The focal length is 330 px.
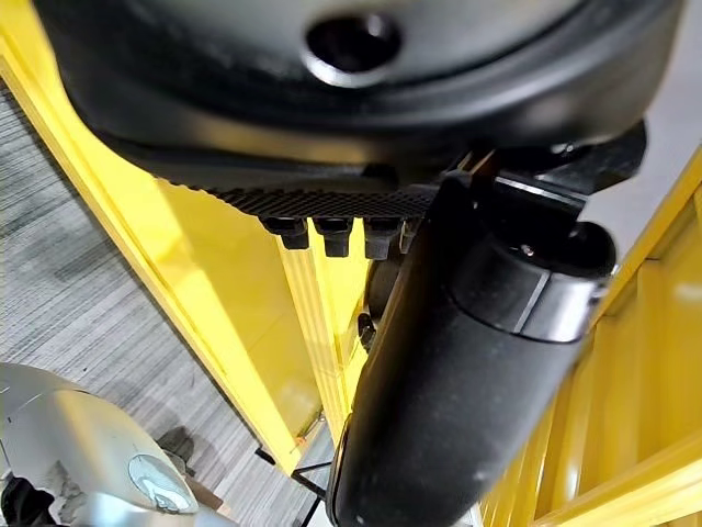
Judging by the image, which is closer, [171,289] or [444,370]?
[444,370]

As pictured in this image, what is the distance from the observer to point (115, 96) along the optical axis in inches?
1.76

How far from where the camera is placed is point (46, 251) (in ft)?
2.02

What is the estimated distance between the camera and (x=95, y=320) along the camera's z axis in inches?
28.88

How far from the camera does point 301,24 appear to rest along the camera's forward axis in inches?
1.53

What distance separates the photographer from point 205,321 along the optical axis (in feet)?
2.49

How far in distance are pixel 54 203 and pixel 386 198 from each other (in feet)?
2.55

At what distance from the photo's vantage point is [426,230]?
0.215 ft

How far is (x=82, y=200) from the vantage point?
64.0 centimetres

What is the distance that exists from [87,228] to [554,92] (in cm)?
85.2

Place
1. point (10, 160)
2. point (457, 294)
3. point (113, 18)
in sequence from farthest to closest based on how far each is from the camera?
point (10, 160)
point (457, 294)
point (113, 18)

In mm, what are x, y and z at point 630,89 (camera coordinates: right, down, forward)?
(34, -24, 43)

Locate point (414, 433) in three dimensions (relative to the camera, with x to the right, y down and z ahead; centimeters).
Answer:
(1.0, 3.2, 6.9)

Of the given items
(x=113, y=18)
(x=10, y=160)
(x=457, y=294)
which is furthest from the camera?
(x=10, y=160)

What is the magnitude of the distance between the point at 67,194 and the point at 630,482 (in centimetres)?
94.6

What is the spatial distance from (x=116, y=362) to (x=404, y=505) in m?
0.96

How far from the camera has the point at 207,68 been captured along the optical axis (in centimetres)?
4.1

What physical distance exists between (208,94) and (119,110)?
0.047ft

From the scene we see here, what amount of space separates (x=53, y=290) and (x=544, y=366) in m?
0.87

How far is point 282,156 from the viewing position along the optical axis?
0.05m

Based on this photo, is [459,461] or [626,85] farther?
[459,461]

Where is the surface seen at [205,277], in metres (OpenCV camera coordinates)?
(-0.347, 0.001, 0.719)

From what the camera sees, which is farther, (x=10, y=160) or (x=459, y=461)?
(x=10, y=160)
